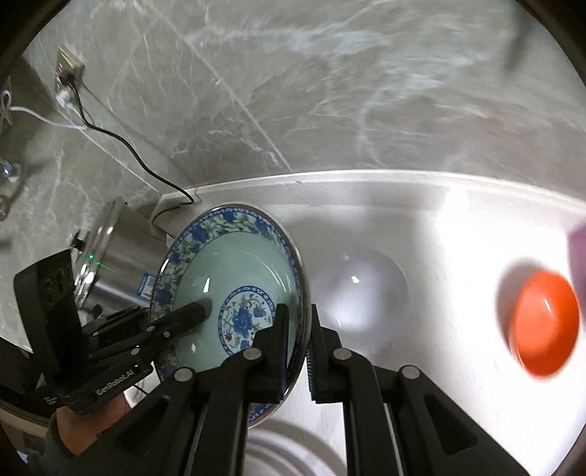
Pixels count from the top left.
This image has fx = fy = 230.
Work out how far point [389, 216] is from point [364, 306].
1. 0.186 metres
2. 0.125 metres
2.
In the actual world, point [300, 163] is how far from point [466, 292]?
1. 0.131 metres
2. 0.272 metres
2.
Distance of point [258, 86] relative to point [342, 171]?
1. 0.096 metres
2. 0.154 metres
2.
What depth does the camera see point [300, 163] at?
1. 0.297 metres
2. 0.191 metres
1.
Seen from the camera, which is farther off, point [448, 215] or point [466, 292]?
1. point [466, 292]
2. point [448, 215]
2.
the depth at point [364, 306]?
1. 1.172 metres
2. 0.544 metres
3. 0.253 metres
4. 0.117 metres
3.
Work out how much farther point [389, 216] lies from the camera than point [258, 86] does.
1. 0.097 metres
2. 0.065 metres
1.
